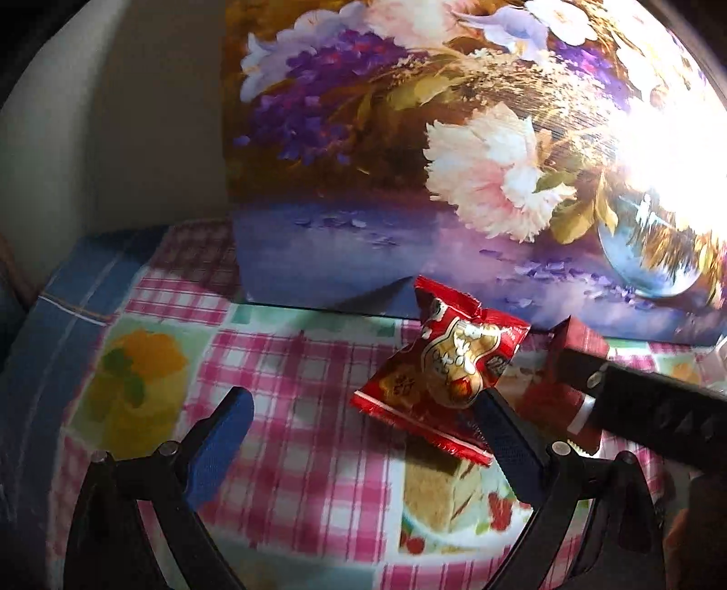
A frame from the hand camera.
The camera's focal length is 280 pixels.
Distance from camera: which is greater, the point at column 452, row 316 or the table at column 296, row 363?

table at column 296, row 363

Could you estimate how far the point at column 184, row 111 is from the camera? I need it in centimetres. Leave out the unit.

18.8

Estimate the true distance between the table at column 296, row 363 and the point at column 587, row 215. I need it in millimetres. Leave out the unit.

199

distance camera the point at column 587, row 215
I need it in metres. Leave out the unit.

0.119

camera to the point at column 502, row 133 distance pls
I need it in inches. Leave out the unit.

4.2

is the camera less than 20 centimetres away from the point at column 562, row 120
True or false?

True.

